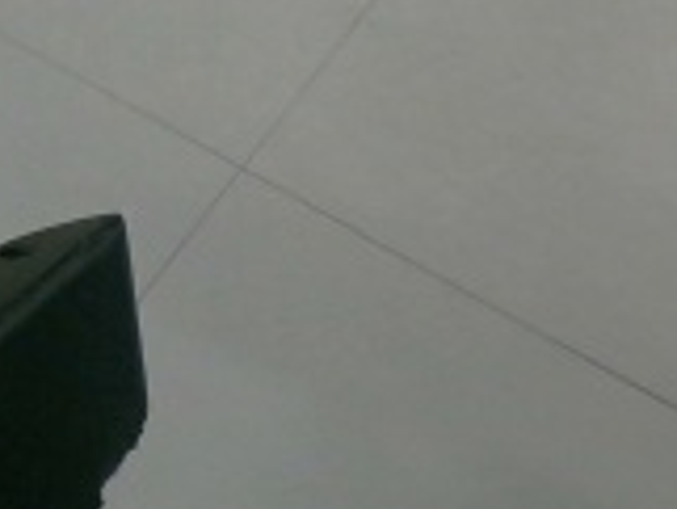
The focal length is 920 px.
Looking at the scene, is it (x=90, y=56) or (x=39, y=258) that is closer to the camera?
(x=39, y=258)

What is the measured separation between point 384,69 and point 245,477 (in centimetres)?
9.3

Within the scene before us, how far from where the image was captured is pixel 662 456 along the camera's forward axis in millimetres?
167

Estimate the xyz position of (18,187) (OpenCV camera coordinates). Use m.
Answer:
(-0.068, -0.015, 0.213)

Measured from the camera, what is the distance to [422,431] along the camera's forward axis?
0.582 feet

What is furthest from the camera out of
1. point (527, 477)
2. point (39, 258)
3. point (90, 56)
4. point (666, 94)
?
point (90, 56)

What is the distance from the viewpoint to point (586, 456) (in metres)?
0.170

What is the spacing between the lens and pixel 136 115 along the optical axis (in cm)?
21.5

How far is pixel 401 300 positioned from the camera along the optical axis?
188 mm

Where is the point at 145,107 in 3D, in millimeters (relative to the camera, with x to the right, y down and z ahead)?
(-43, -34, 216)

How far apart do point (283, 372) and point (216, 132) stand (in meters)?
0.058

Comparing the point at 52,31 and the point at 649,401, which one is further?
the point at 52,31

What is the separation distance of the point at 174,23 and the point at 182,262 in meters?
0.062

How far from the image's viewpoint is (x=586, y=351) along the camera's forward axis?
0.177m

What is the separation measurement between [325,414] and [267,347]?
1.9 cm

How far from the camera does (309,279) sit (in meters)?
0.193

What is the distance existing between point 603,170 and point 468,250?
1.35 inches

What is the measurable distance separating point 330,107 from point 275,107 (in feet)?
0.041

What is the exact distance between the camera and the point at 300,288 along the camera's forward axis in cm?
19.2

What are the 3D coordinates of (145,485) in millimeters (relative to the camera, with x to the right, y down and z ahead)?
(-35, 43, 183)

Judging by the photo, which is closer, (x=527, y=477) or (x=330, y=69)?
(x=527, y=477)

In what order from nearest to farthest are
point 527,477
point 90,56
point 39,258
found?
point 39,258 < point 527,477 < point 90,56

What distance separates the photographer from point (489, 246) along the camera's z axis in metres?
0.189
